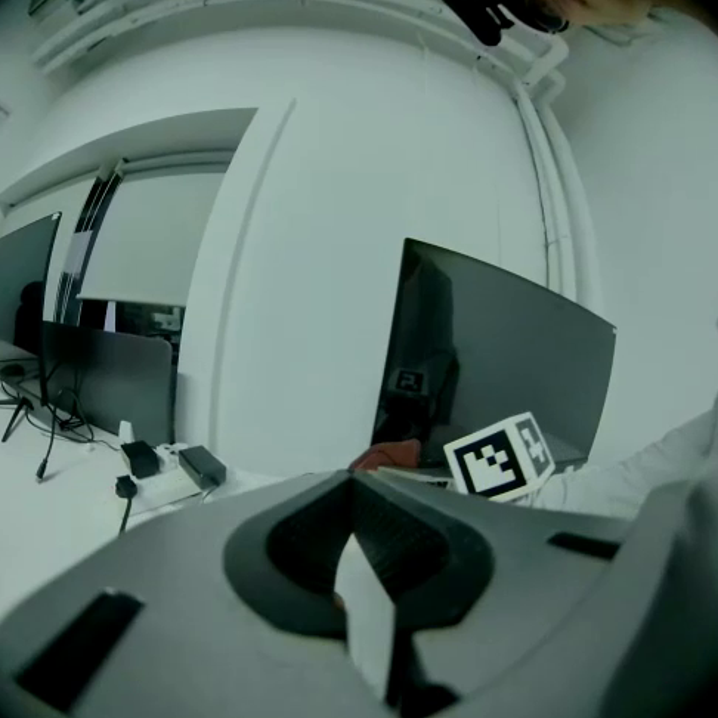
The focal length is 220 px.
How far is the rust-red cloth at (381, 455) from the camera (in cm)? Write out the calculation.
Physical span ≈ 8.6 cm
Edge pixels: (357, 457), (421, 453)
Apparent span = √((421 − 357)² + (457 − 453)²) = 64 px
Distance from the camera = focal length × physical span ÷ apparent span = 220 × 8.6 ÷ 64 = 29.6 cm
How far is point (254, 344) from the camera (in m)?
0.508
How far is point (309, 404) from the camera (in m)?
0.532
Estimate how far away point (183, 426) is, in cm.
46.1
